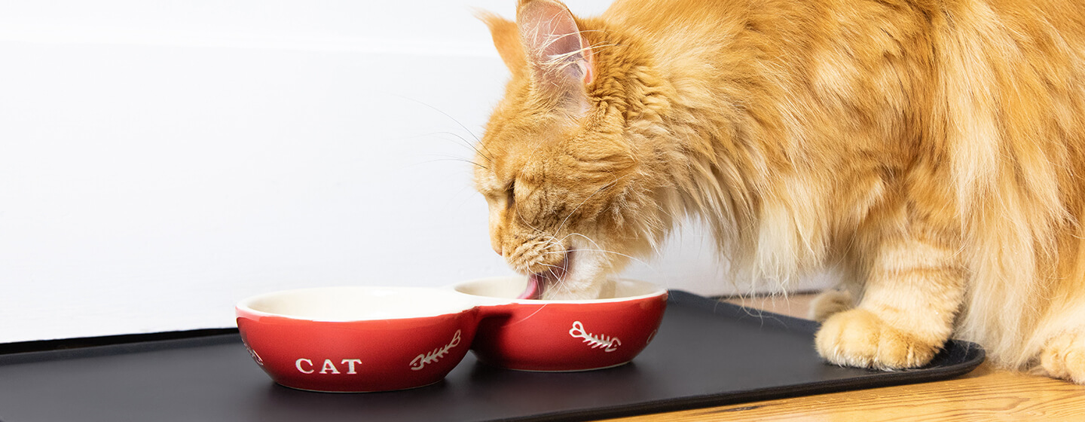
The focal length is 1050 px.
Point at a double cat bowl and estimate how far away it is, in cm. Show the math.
Location: (438, 333)
Edges: (243, 340), (660, 320)
Size in pixels = √((660 − 243)² + (340 − 320)²) = 417 px
Actual size ≈ 23.5 cm
Distance from the camera = focal length × actual size / size in pixels = 1050 × 23.5 / 417 = 59.2 cm
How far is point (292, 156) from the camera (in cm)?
80.1
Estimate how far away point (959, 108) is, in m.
0.607
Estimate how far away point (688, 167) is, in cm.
62.2
